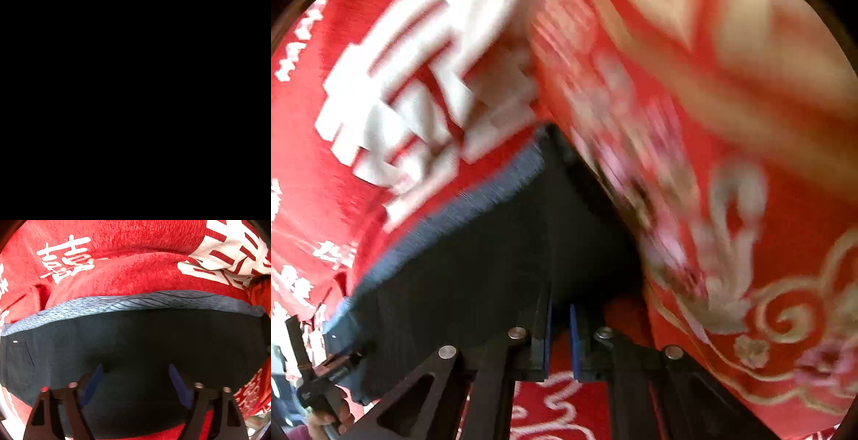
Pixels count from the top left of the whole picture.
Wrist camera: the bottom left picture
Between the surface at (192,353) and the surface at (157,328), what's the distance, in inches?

2.3 inches

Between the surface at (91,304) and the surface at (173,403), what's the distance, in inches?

7.1 inches

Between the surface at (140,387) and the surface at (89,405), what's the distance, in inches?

2.8 inches

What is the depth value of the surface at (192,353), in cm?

12.3 centimetres

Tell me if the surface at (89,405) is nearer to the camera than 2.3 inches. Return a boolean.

false

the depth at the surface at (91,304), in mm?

150 millimetres

